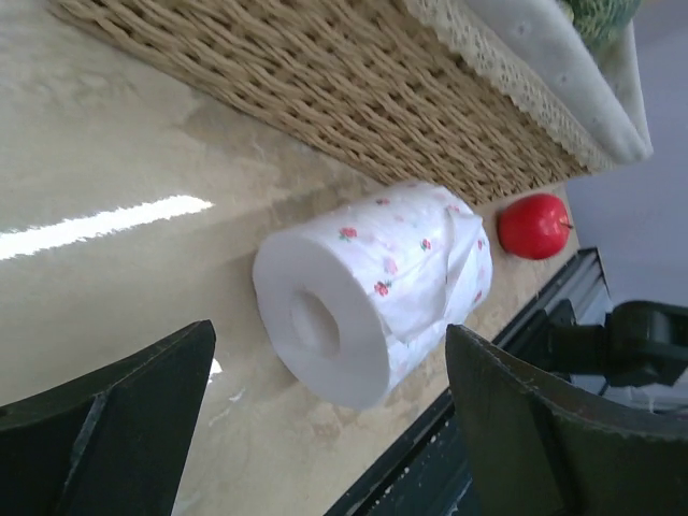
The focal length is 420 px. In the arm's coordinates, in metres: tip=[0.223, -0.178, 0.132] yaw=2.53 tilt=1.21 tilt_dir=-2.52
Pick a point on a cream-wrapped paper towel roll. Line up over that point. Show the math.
Cream-wrapped paper towel roll: pixel (361, 285)
Going straight down, the gripper lands at: (191, 342)
Error right in the image ≈ 0.040 m
Error up in the image ≈ 0.025 m
Image right, in the arm's axes = (cos(yaw), sin(yaw)) = (cos(2.53), sin(2.53)) = (-0.819, 0.574)
Image up, in the arm's axes = (-sin(yaw), cos(yaw)) = (-0.574, -0.819)
Move = error right × image right + error up × image up = 0.040 × (-0.819, 0.574) + 0.025 × (-0.574, -0.819) = (-0.047, 0.002) m
Target = tip + move = (0.223, -0.178) + (-0.047, 0.002) = (0.176, -0.176) m
Length of the move = √((-0.047)² + 0.002²) = 0.047 m
Lined up before moving (within 0.02 m)? 0.047 ≥ 0.02, so no
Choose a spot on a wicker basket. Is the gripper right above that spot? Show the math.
Wicker basket: pixel (349, 75)
Going straight down, the gripper lands at: (191, 342)
Error right in the image ≈ 0.048 m
Error up in the image ≈ 0.153 m
Image right, in the arm's axes = (cos(yaw), sin(yaw)) = (cos(2.53), sin(2.53)) = (-0.819, 0.574)
Image up, in the arm's axes = (-sin(yaw), cos(yaw)) = (-0.574, -0.819)
Move = error right × image right + error up × image up = 0.048 × (-0.819, 0.574) + 0.153 × (-0.574, -0.819) = (-0.127, -0.098) m
Target = tip + move = (0.223, -0.178) + (-0.127, -0.098) = (0.096, -0.276) m
Length of the move = √((-0.127)² + (-0.098)²) = 0.160 m
Lined up (within 0.02 m)? 0.160 ≥ 0.02, so no
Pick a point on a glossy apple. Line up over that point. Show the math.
Glossy apple: pixel (533, 228)
Going straight down, the gripper lands at: (191, 342)
Error right in the image ≈ 0.354 m
Error up in the image ≈ 0.134 m
Image right, in the arm's axes = (cos(yaw), sin(yaw)) = (cos(2.53), sin(2.53)) = (-0.819, 0.574)
Image up, in the arm's axes = (-sin(yaw), cos(yaw)) = (-0.574, -0.819)
Move = error right × image right + error up × image up = 0.354 × (-0.819, 0.574) + 0.134 × (-0.574, -0.819) = (-0.367, 0.093) m
Target = tip + move = (0.223, -0.178) + (-0.367, 0.093) = (-0.144, -0.085) m
Length of the move = √((-0.367)² + 0.093²) = 0.379 m
Lined up before moving (within 0.02 m)? 0.379 ≥ 0.02, so no
